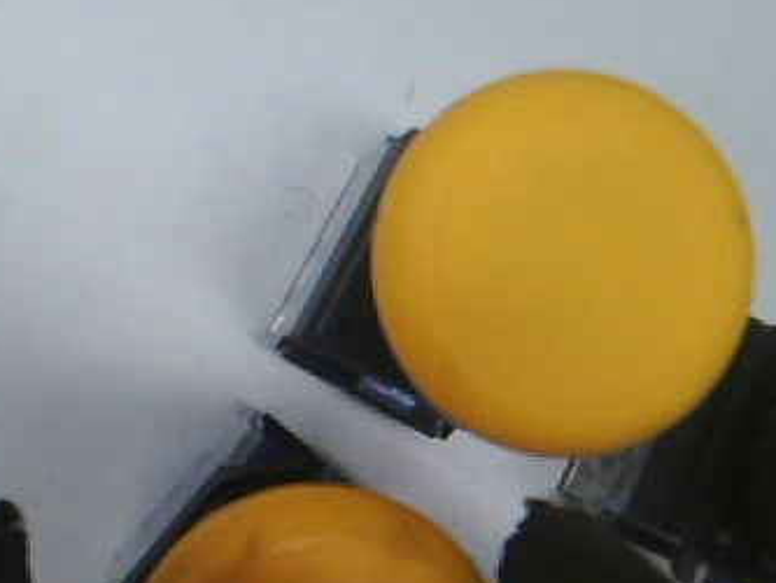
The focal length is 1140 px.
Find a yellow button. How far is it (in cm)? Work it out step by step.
Location: (562, 250)
Endpoints: (371, 263), (751, 263)
Size in pixels = 751 - 371 = 380 px
True size ≈ 3.8 cm
Depth = focal length · true size / size in pixels = 1140 · 3.8 / 380 = 11.4 cm
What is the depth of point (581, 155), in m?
0.112
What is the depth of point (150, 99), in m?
0.183
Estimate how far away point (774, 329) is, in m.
0.153
